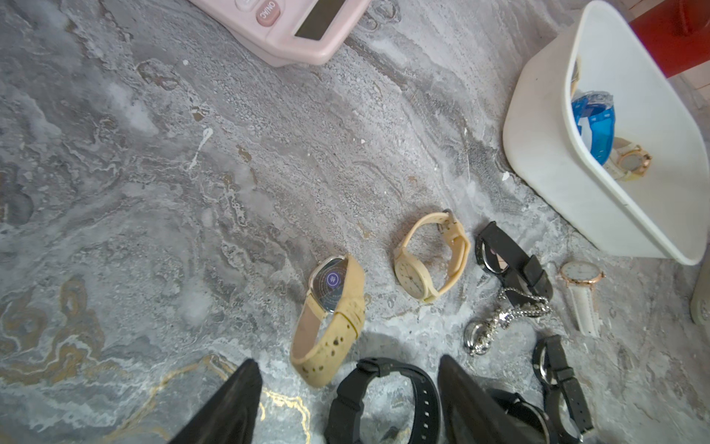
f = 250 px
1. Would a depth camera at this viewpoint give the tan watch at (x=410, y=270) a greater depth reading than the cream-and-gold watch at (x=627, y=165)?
no
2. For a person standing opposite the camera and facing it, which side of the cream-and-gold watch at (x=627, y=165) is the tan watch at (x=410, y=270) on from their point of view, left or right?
right
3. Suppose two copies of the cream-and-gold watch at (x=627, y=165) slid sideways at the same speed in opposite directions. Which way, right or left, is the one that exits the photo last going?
left
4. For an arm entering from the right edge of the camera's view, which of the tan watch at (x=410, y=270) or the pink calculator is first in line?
the tan watch
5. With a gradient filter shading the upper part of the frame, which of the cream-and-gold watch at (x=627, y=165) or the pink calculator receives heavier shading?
the pink calculator
